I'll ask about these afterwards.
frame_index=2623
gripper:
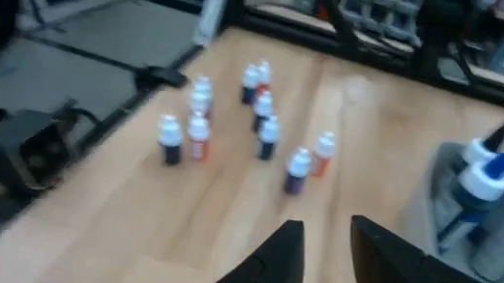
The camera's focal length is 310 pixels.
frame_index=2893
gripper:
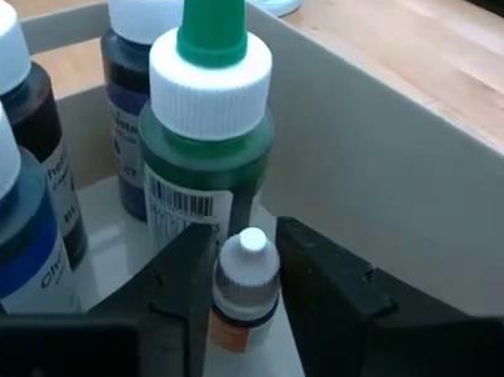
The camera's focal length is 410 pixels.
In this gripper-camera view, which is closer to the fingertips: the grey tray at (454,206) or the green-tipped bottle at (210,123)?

The green-tipped bottle

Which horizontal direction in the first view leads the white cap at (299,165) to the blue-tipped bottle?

Right

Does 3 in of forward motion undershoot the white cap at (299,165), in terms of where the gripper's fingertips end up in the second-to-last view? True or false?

True

